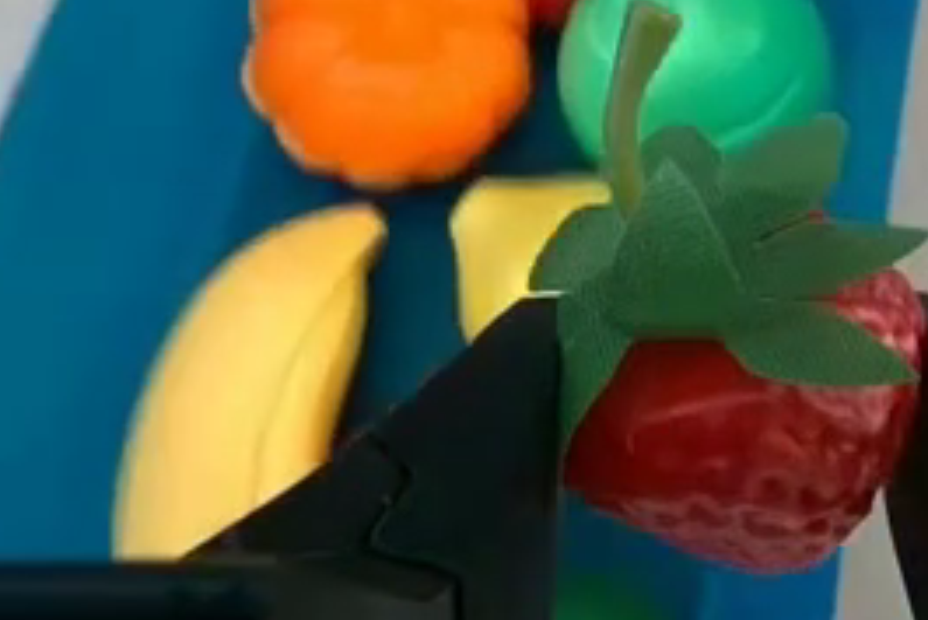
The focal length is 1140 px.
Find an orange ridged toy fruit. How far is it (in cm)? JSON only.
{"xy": [393, 47], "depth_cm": 19.5}
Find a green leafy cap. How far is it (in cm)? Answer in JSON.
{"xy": [684, 267], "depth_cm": 8.7}
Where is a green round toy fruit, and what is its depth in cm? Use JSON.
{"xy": [719, 47], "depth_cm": 18.8}
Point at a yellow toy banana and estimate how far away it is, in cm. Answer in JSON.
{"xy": [246, 390], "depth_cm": 17.8}
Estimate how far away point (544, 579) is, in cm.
8.8
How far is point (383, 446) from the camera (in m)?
0.073
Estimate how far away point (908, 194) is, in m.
0.230
